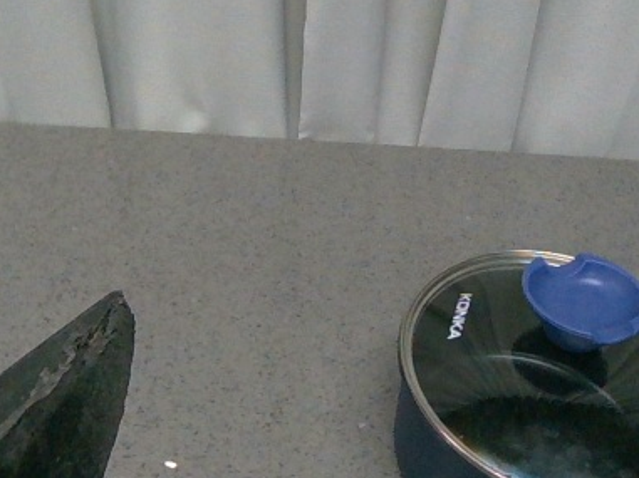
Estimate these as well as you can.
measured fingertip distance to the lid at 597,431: 0.26 metres.
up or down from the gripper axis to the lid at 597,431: Down.
